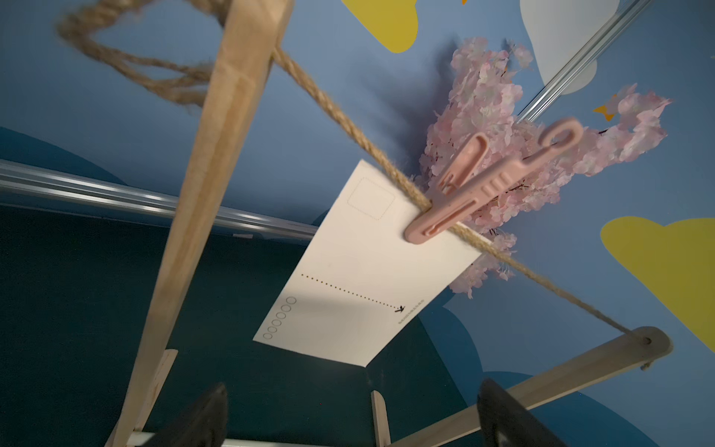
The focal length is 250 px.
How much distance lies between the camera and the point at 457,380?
2.449ft

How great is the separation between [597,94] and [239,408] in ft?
3.36

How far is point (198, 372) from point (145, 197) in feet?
0.95

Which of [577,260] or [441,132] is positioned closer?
[441,132]

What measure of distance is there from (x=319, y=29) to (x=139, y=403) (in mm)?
476

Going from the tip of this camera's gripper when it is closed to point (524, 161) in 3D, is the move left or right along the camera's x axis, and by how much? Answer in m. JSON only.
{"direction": "right", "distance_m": 0.068}

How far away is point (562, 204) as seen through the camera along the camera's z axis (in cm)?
60.0

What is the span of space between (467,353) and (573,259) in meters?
0.36

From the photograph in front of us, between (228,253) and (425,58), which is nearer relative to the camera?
(425,58)

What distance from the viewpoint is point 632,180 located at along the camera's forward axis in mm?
522

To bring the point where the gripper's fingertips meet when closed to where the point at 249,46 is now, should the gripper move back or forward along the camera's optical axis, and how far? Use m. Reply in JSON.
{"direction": "back", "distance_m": 0.025}

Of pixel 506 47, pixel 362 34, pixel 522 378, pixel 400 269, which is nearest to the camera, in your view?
pixel 400 269

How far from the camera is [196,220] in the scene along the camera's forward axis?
9.8cm

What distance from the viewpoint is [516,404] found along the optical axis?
3.01 inches

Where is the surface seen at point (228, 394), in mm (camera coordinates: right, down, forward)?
(-197, 232, 395)

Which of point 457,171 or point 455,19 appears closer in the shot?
point 457,171

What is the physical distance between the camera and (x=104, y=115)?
0.36m

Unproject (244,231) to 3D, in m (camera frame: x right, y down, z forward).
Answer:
(-0.263, -0.014, 0.602)

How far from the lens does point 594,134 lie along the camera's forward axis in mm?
392

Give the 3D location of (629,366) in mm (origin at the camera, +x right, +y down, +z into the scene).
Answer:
(286, 124, 257)

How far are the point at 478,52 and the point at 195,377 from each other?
670mm

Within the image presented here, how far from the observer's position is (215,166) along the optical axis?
8.8cm

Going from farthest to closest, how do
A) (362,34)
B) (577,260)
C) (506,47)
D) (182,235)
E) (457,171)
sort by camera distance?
(577,260) > (506,47) > (362,34) > (457,171) > (182,235)

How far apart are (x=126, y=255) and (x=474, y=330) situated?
0.83 metres

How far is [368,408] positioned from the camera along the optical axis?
20.55 inches

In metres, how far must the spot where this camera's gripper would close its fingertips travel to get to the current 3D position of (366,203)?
0.08

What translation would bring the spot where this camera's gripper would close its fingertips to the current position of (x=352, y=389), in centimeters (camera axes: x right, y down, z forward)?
(-0.3, 24.7, 43.1)
